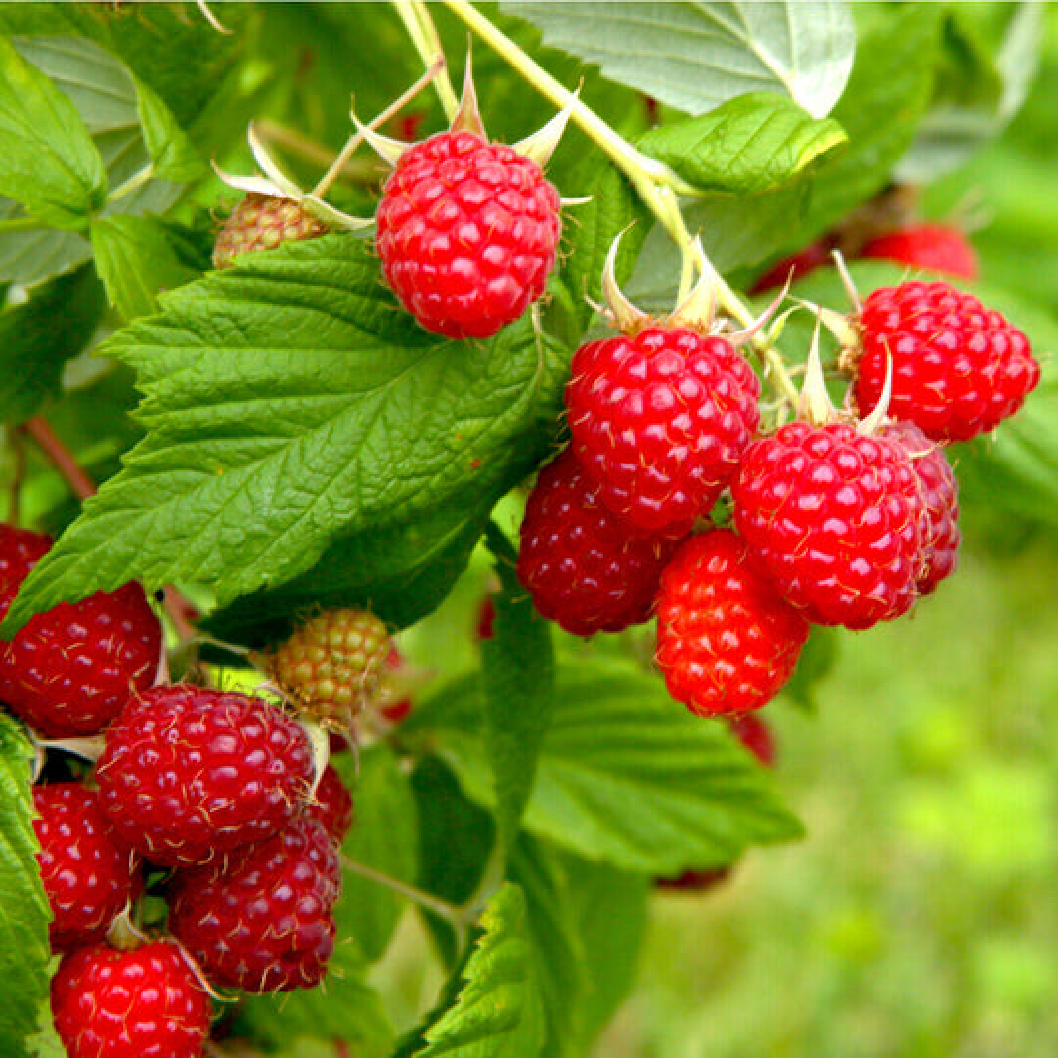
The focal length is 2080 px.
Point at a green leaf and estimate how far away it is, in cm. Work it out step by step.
Location: (618, 773)
Opposite edges: (415, 709), (800, 828)
Span in the image = √((800 − 415)² + (828 − 709)²) = 403 px
True span ≈ 5.9 cm
Distance = focal length × true span / span in the image = 2080 × 5.9 / 403 = 30.5 cm
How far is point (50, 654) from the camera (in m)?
0.20
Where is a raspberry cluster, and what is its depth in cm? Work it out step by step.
Location: (769, 485)
Opposite edges: (530, 592), (1035, 366)
Span in the image = √((1035 − 530)² + (592 − 366)²) = 553 px
True span ≈ 5.3 cm
Distance = focal length × true span / span in the image = 2080 × 5.3 / 553 = 19.9 cm
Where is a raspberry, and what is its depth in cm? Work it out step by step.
Location: (201, 773)
Opposite edges: (100, 789), (310, 755)
Span in the image = √((310 − 100)² + (789 − 755)²) = 213 px
True span ≈ 2.0 cm
Distance = focal length × true span / span in the image = 2080 × 2.0 / 213 = 19.5 cm
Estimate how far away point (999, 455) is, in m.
0.26
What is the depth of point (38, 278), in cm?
23.1
